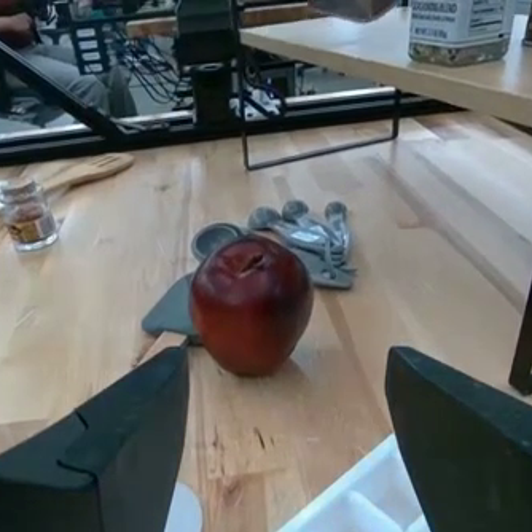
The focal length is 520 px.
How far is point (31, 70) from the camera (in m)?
0.65
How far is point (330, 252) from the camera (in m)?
0.39
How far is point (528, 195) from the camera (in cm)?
47.1
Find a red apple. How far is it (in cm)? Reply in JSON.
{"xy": [252, 293], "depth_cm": 25.9}
